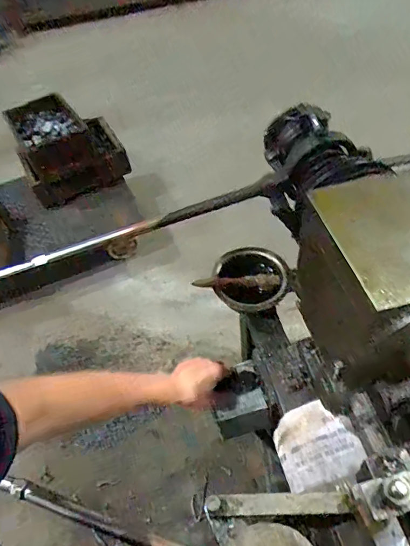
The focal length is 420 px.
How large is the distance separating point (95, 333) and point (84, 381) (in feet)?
3.85

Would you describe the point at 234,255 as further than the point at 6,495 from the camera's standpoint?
Yes

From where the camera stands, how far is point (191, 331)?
5.278ft

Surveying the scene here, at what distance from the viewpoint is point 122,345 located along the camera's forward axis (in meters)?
1.64

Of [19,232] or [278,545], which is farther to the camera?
[19,232]

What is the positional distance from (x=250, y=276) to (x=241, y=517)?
16.21 inches

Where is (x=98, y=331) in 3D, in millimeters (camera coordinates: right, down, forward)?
(-415, 228, 1636)

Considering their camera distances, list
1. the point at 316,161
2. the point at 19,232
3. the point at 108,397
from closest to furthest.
1. the point at 108,397
2. the point at 316,161
3. the point at 19,232

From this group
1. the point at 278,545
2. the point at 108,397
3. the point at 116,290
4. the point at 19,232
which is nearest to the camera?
the point at 278,545

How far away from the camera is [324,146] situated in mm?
604

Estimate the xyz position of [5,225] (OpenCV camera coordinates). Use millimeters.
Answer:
(-740, -176, 1554)

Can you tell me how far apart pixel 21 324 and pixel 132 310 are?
0.44 meters

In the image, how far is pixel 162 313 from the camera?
5.421 ft

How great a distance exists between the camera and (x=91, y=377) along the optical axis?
0.51 m

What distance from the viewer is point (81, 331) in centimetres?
164.3

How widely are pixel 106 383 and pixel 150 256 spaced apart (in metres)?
1.40

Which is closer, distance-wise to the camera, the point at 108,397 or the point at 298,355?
the point at 108,397

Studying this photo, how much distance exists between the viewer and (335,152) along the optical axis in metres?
0.62

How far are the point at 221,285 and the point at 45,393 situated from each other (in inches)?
13.56

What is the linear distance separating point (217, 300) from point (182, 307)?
5.63 inches

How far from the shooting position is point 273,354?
2.317ft

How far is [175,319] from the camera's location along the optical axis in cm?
164.0

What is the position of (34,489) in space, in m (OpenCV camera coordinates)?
(-0.184, 0.234, 0.451)
